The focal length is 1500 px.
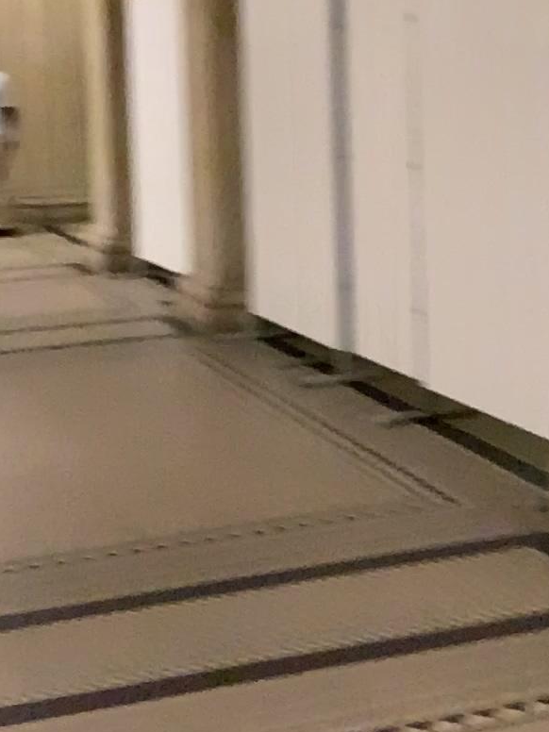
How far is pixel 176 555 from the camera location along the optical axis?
4.66 m

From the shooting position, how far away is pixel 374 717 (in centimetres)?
354

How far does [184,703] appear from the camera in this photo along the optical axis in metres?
3.65

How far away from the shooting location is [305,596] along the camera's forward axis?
14.2 feet
